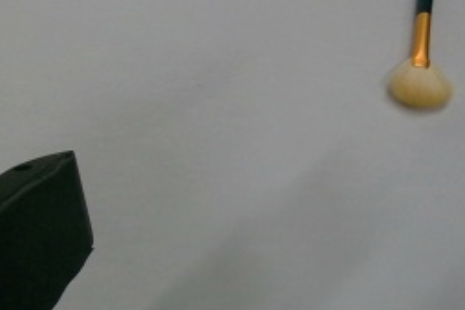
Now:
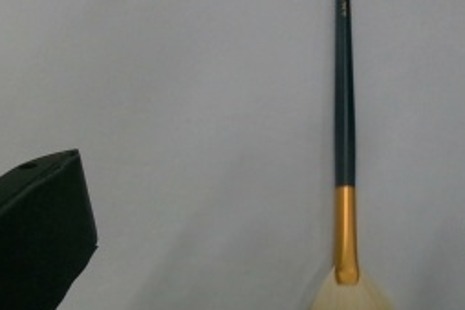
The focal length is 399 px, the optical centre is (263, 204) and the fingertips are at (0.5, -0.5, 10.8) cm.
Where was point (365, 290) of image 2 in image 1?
[433, 74]
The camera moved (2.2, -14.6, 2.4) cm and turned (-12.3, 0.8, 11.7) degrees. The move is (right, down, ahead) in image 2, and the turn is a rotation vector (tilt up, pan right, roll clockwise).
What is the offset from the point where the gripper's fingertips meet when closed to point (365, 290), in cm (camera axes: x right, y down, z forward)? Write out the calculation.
In image 1: (433, 74)
Lens distortion: small
With the camera's turn undone = (433, 74) rotated by (12.3, -0.8, -11.7) degrees = (403, -64)
Parallax in y = -64 − 290 = -354 px
Pixels from centre = -64 − 204 = -268 px
Depth = (focal length × move down − pixels from centre × move ahead) ÷ parallax = (399 × (-14.6) − (-268) × 2.4) ÷ (-354) = (-5825.4 − (-643.2)) ÷ (-354) = -5182.2 ÷ (-354) = 14.6 cm
Right of the camera = (x − centre x) × depth ÷ focal length = (365 − 263) × 14.6 ÷ 399 = 3.7 cm
Down from the camera = (y − centre y) × depth ÷ focal length = (290 − 204) × 14.6 ÷ 399 = 3.1 cm
From the fingertips = (right, down, depth) − fingertips = (3.7, 3.1, 14.6) − (0.5, -0.5, 10.8) = (3.2, 3.6, 3.8) cm
Between the fingers? no
